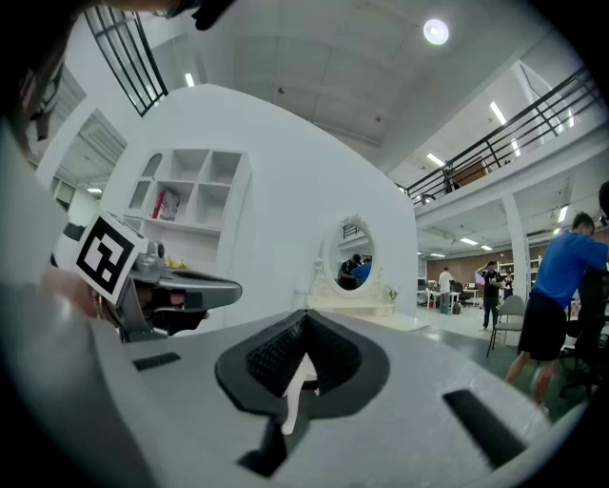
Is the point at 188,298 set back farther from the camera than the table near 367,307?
no
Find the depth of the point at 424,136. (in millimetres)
2857 millimetres
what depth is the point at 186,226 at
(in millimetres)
794 millimetres
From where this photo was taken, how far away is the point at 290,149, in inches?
51.7 inches
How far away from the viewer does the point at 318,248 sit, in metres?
1.177 metres
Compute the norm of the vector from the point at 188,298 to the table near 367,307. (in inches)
46.4 inches
